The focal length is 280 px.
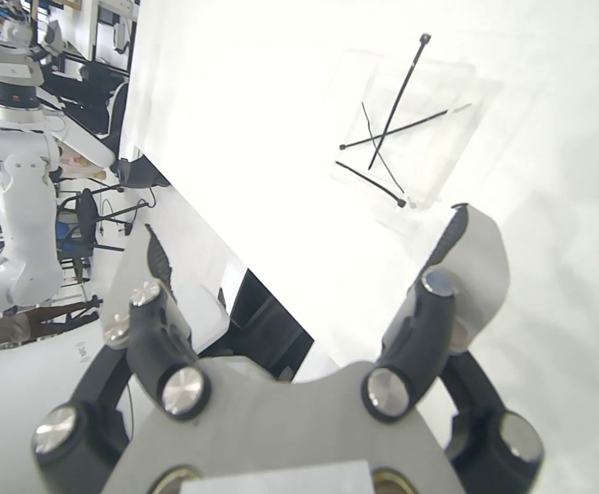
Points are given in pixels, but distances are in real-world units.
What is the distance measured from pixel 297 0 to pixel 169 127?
32.9 centimetres

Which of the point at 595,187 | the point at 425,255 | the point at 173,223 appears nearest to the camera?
the point at 595,187

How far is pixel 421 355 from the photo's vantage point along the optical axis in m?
0.069

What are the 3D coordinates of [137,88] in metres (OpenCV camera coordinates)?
(-0.373, -0.369, 0.554)

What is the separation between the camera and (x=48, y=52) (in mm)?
374

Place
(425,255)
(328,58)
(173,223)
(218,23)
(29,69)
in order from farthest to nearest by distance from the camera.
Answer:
(173,223) → (29,69) → (218,23) → (328,58) → (425,255)

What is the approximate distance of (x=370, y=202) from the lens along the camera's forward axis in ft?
0.741

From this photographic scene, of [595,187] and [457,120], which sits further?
[457,120]

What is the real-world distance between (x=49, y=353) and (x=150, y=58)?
560mm

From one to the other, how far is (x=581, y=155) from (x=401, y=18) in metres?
0.155

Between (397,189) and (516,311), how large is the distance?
0.107 m

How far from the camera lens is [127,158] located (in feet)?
5.683

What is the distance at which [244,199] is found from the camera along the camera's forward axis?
337 millimetres

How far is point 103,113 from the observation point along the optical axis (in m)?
1.891

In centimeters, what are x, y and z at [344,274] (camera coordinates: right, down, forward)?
(4.3, 2.2, 25.2)

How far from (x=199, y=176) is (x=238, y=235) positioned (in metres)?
0.135

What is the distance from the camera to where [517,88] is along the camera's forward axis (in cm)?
15.2

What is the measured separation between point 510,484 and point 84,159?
3158 millimetres

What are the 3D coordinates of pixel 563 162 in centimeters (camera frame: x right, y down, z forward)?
(14.9, -4.9, 14.7)

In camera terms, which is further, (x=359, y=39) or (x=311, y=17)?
(x=311, y=17)

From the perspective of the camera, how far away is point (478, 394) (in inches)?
3.05

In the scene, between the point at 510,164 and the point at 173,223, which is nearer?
the point at 510,164

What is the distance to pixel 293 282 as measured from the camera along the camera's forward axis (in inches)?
11.72
